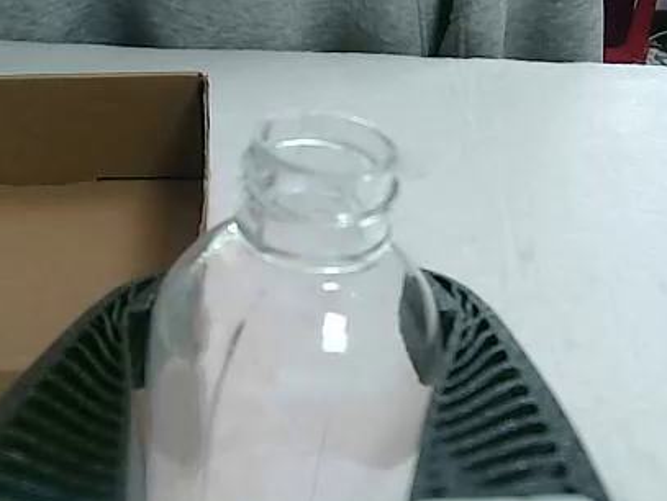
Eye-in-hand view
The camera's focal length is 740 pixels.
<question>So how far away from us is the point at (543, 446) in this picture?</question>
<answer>9.6 centimetres</answer>
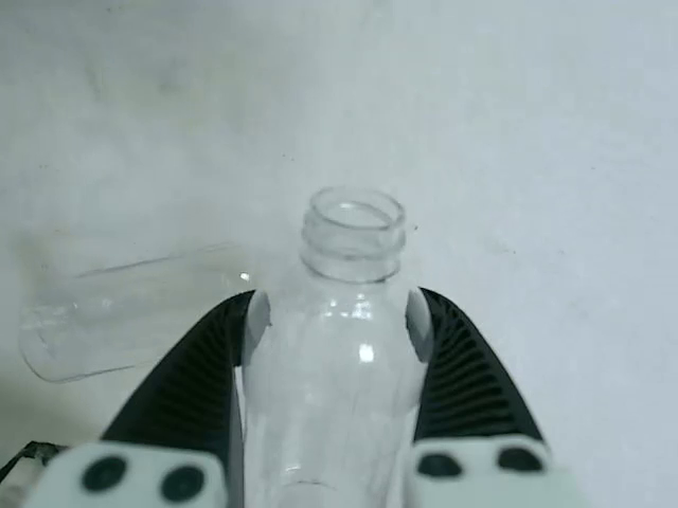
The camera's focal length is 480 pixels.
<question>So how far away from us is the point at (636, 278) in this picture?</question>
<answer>22.3 centimetres</answer>
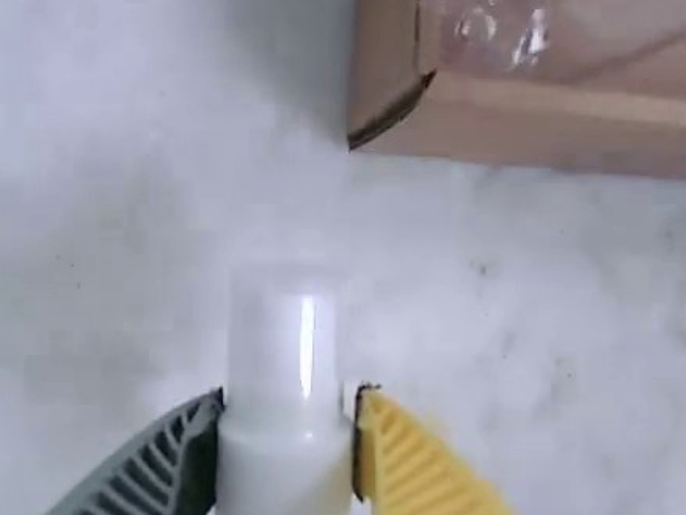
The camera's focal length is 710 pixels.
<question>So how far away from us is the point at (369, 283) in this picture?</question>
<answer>18.1 centimetres</answer>
